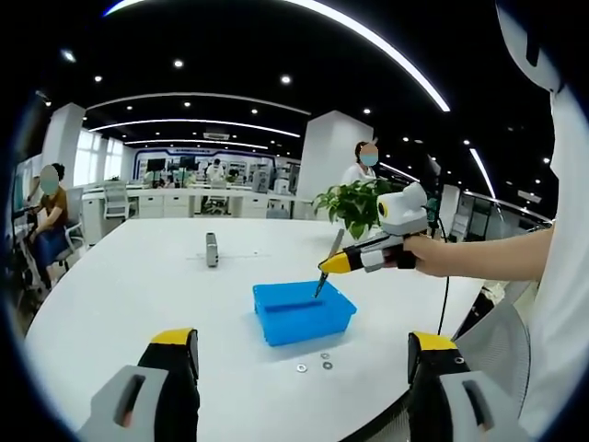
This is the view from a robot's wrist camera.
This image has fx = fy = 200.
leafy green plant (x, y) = <354, 205>
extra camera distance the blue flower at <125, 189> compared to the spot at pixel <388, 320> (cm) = not in view
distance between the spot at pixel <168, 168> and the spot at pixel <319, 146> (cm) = 447.1
